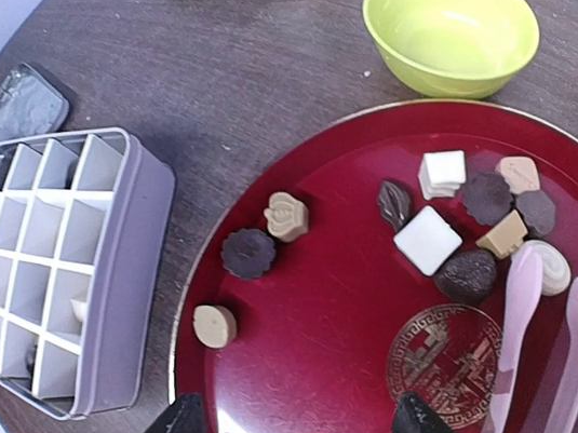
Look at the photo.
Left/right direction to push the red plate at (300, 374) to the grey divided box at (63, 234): left.
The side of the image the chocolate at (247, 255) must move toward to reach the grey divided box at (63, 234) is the left.
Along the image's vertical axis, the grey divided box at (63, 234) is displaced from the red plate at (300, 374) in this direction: up.
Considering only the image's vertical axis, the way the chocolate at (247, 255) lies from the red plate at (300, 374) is up.
